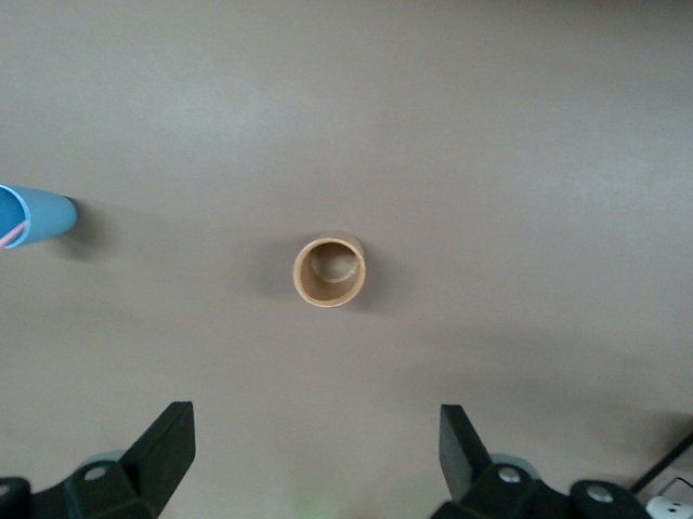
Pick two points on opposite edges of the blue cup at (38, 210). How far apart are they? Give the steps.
Real size: about 6.8 cm
Edge pixels: (38, 189), (38, 240)
Apparent size = 240 - 189 = 51 px
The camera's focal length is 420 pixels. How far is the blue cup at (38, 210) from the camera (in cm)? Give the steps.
Depth = focal length * real size / apparent size = 420 * 6.8 / 51 = 56.0 cm
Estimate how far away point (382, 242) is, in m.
0.594
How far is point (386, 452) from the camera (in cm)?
64.3
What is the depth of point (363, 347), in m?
0.619
